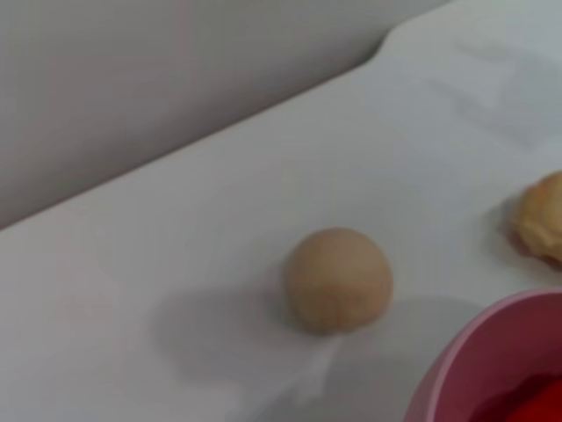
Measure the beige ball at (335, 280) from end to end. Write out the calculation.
Actual size ≈ 6.0 cm
Opposite edges: (288, 299), (386, 260)
Size in pixels = √((386 − 288)² + (299 − 260)²) = 105 px
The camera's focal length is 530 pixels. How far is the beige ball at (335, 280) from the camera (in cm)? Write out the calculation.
Depth = focal length × actual size ÷ size in pixels = 530 × 6.0 ÷ 105 = 30.3 cm
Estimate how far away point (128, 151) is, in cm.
40.3
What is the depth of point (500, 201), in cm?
36.7
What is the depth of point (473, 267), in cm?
33.8
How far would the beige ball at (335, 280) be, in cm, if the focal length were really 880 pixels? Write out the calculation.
Depth = focal length × actual size ÷ size in pixels = 880 × 6.0 ÷ 105 = 50.3 cm
